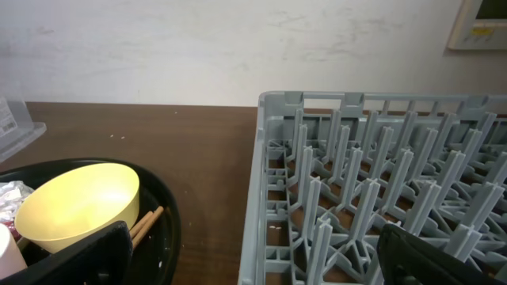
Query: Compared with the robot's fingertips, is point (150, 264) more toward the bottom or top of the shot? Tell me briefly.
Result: Point (150, 264) is nearer the bottom of the shot than the robot's fingertips.
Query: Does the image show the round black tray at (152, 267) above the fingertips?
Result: No.
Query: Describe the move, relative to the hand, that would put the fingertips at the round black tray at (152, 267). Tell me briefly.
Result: You'd move 102 millimeters left, 155 millimeters down and 112 millimeters forward.
